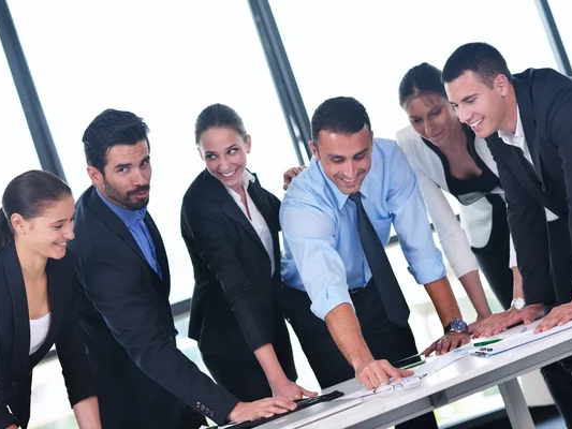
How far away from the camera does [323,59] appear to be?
15.1 ft

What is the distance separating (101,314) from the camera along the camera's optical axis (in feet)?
8.90

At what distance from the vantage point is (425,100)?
3004mm

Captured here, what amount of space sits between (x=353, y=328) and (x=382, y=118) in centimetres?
241

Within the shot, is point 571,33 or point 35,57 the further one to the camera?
point 571,33

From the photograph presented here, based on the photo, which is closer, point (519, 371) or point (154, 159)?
point (519, 371)

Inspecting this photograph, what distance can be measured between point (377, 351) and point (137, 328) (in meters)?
0.82

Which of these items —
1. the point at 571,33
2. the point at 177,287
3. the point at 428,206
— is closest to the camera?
the point at 428,206

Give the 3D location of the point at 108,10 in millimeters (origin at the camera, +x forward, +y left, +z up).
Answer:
(4359, 941, 1086)

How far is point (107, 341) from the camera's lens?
277 centimetres

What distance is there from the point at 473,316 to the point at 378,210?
2.00m

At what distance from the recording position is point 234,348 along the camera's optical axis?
2.94 meters

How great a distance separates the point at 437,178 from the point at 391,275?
23.5 inches

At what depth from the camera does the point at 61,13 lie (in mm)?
4288

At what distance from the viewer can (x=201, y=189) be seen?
9.58 ft

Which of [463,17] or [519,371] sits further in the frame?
[463,17]

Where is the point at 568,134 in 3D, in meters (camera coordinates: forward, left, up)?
(2.39, -0.82, 0.23)

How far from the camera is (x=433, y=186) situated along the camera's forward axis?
3.16 m

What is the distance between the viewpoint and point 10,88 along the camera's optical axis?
4.13 m

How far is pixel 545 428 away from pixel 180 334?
1.82 m

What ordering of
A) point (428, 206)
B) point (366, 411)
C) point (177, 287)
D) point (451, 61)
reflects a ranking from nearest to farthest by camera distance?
point (366, 411) < point (451, 61) < point (428, 206) < point (177, 287)

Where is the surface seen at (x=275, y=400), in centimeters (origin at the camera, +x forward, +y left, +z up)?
(226, 3, -51)

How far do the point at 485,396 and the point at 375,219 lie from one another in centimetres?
206
